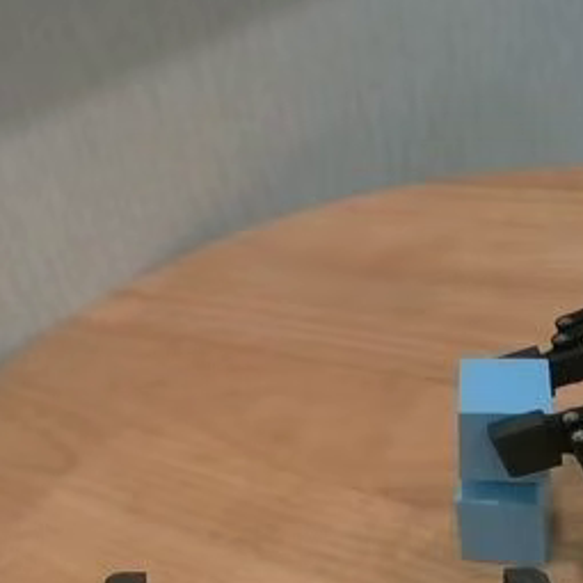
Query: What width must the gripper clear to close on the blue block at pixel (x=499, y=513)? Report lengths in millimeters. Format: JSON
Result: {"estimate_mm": 31}
